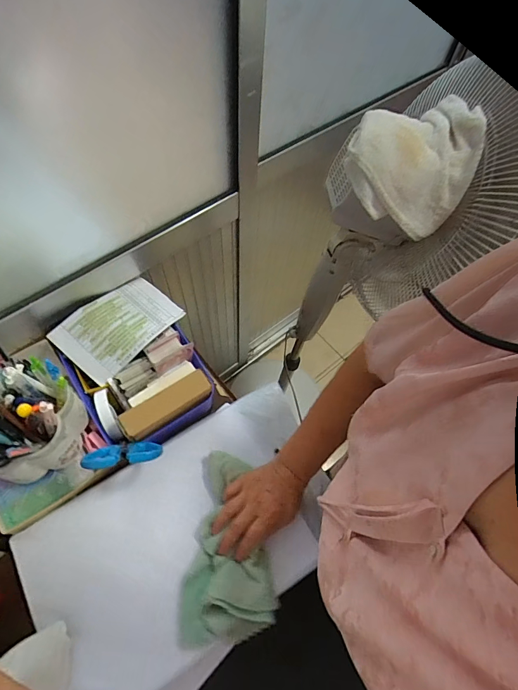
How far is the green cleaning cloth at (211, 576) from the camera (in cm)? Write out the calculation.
Endpoints: (226, 452), (226, 641)
Physical span ≈ 26.7 cm
Apparent span = 641 − 452 = 189 px
Focal length ≈ 370 px
Depth = focal length × physical span / apparent span = 370 × 26.7 / 189 = 52.3 cm
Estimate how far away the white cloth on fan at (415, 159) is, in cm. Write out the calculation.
Endpoints: (425, 112), (425, 238)
Physical span ≈ 17.5 cm
Apparent span = 238 − 112 = 126 px
Depth = focal length × physical span / apparent span = 370 × 17.5 / 126 = 51.4 cm
